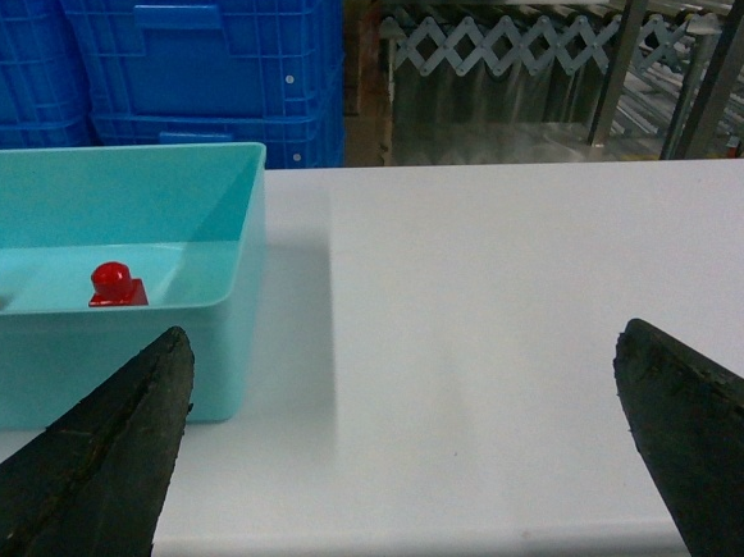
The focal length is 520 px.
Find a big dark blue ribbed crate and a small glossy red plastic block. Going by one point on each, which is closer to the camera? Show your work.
Big dark blue ribbed crate: pixel (252, 50), depth ≈ 63.1 cm
Small glossy red plastic block: pixel (117, 288), depth ≈ 36.5 cm
Comparison: 36.5 < 63.1
Answer: small glossy red plastic block
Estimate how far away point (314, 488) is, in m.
0.29
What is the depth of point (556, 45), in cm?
150.5
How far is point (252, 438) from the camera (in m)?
0.32
